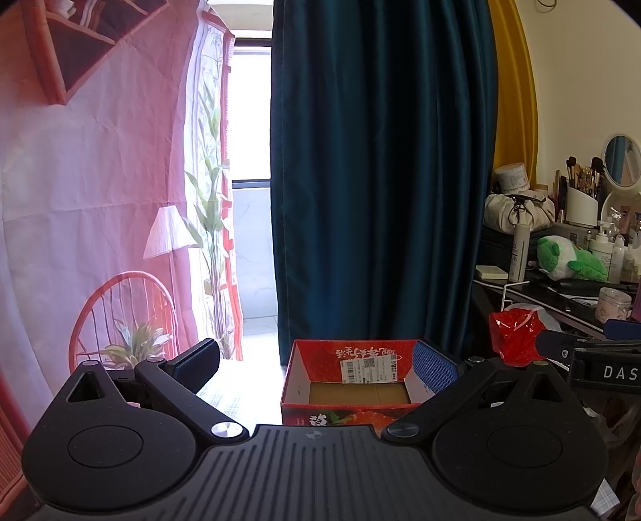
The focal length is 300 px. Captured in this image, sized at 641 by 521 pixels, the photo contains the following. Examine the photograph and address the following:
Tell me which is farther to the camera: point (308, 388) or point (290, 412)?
point (308, 388)

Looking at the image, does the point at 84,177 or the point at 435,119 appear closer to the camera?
the point at 84,177

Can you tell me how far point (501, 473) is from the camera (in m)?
0.040

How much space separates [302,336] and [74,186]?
616 mm

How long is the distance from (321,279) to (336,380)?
24.1 centimetres

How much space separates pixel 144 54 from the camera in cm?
46.0

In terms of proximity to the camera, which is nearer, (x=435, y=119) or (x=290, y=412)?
(x=290, y=412)

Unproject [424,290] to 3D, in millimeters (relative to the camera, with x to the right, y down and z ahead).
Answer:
(258, 39, 696)

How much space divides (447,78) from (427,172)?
277 millimetres

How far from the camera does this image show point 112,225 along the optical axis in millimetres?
483

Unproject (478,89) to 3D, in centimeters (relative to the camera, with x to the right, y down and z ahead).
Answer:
(41.9, -48.2, 58.5)

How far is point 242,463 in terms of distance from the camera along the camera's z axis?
4.9cm

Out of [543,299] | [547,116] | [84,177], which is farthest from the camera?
[547,116]

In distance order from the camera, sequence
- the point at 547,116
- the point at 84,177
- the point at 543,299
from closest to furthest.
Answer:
the point at 84,177 → the point at 543,299 → the point at 547,116

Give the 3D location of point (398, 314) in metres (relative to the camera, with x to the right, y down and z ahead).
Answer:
(0.200, 0.103, 0.731)

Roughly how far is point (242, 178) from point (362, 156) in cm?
112.0

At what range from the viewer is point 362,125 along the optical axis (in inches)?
25.65

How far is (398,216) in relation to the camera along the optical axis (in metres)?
0.689

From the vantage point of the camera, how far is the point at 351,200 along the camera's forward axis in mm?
689

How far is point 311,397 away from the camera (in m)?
0.614

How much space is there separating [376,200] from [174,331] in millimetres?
622

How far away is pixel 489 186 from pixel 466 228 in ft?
0.524

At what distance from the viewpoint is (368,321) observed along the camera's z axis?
2.530 feet
